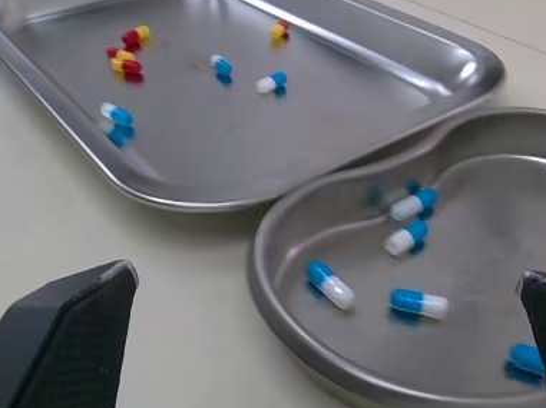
What is the depth value of point (x=159, y=25)?
[1] 0.39 m [2] 0.22 m
Answer:
1
Of point (x=88, y=388) and point (x=262, y=352), which has the smaller depth?
[1] point (x=262, y=352) [2] point (x=88, y=388)
Answer:
2
Give the depth of point (x=330, y=0) relative to the camera.
[1] 1.66 m [2] 0.36 m [3] 0.78 m
Answer:
2
Calculate the distance from point (x=330, y=0) to point (x=262, y=352).
[1] 0.14 m [2] 0.49 m [3] 0.26 m
Answer:
3
What depth does the camera see point (x=76, y=244) at?
[1] 0.13 m [2] 0.22 m [3] 0.08 m [4] 0.05 m
Answer:
2
Give me the range from the camera to point (x=201, y=56).
[1] 0.35 m [2] 0.22 m
Answer:
1
